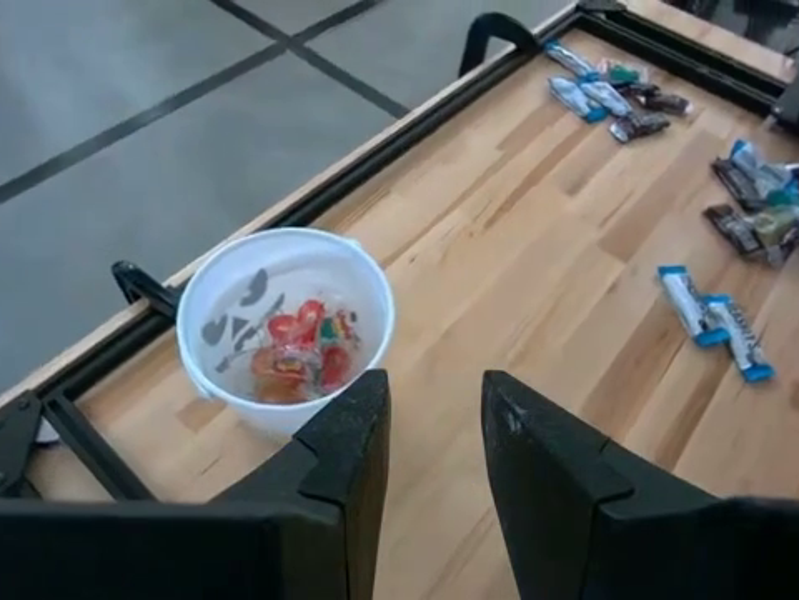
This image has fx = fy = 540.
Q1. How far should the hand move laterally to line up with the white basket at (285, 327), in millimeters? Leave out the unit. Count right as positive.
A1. -97

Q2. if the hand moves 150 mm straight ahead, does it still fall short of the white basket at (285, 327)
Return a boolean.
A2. true

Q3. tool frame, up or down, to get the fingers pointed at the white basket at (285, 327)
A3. down

